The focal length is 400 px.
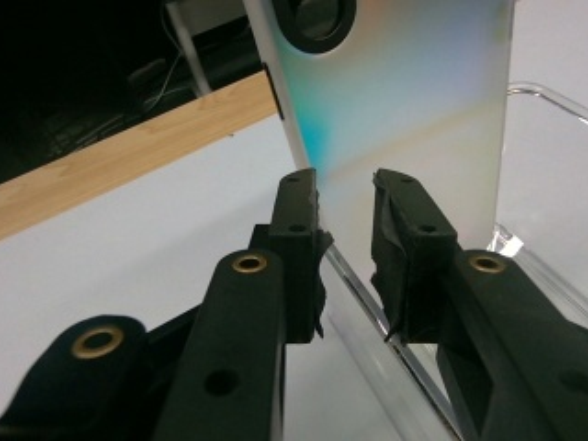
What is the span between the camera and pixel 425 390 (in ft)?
0.474

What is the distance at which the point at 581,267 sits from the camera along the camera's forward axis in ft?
0.539

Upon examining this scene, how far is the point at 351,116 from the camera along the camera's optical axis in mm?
108

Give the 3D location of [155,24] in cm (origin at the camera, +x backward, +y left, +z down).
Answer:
(-144.6, 49.3, -70.0)

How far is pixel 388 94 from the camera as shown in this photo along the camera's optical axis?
0.109 m

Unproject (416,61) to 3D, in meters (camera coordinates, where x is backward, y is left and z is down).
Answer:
(-0.107, -0.034, -0.044)

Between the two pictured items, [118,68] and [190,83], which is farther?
[190,83]

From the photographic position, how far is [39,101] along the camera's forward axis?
1.470m

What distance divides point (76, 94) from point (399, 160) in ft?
5.436

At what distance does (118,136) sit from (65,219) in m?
0.108

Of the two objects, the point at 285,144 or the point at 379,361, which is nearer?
the point at 379,361

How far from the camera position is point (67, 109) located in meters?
1.513

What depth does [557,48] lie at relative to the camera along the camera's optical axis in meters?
0.276

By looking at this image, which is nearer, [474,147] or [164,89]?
[474,147]

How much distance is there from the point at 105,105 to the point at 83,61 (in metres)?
0.173

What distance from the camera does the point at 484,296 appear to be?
0.214ft

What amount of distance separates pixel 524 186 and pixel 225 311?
0.191m

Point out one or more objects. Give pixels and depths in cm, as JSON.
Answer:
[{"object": "phone", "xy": [408, 101], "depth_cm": 11.3}]
